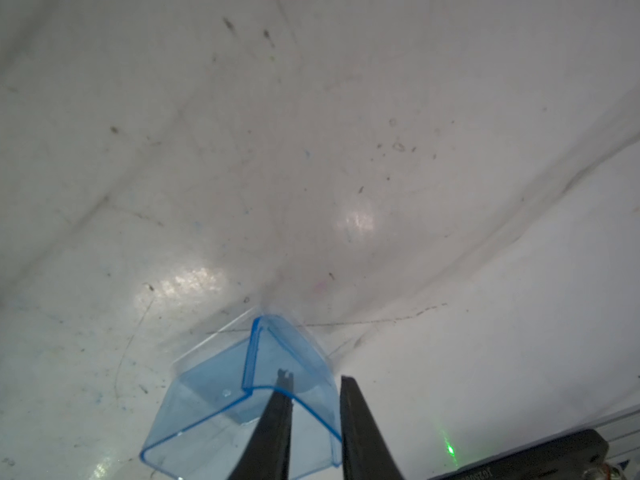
Prompt: Looking at this photo, what's the depth of the point at 34,381?
Response: 9.9 centimetres

Prompt: If I'm looking through this camera, how far away is the point at 174,299?
Response: 9.5 centimetres

Prompt: I'm wondering how far the point at 174,299 is from the point at 34,381.
Response: 6.3 centimetres

